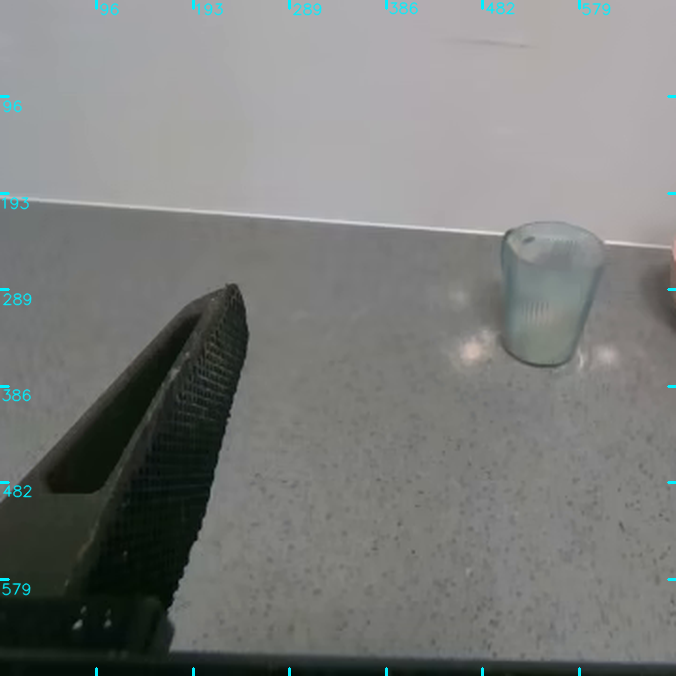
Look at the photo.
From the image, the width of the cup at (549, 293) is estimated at seventy-seven millimetres.
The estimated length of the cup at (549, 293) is one hundred twenty-nine millimetres.
